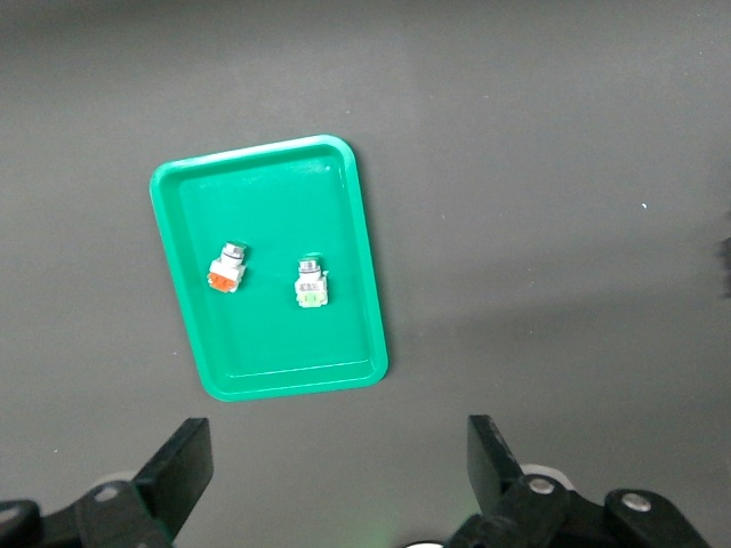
<question>Planning a pinch grasp: is the green tray at <286, 199> narrower than the 40 cm finger gap?</question>
<answer>Yes</answer>
